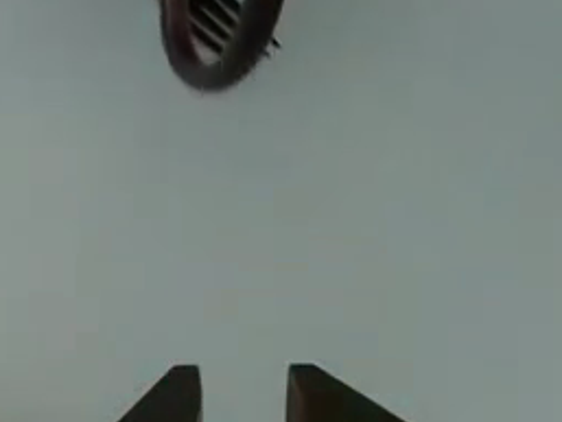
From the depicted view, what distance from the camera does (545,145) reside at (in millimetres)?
315

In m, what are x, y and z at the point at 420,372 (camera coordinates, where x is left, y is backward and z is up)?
(-0.053, -0.281, -0.063)

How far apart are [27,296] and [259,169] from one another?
4.13 inches

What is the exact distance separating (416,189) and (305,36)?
0.260ft

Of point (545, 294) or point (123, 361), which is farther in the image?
point (545, 294)

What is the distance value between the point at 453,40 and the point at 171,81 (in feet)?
0.398

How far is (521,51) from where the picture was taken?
32.4cm

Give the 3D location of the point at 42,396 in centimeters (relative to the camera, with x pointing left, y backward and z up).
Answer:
(8.9, -25.2, -7.0)

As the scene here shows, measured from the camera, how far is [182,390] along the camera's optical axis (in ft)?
0.304

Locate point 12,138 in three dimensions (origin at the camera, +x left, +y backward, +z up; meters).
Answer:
(0.108, -0.276, 0.029)

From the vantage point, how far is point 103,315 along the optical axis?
0.865 feet

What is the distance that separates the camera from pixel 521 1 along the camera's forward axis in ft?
1.084

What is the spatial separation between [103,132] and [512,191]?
16.8 centimetres

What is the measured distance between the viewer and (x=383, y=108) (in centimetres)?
30.7

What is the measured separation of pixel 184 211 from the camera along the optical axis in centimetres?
28.1

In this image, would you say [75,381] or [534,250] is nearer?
[75,381]

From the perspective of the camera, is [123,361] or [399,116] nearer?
[123,361]

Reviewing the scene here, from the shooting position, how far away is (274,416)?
10.47 inches

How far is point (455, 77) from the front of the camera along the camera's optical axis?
31.6 centimetres

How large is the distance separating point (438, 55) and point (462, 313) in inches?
4.30

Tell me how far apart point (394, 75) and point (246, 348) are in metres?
0.131
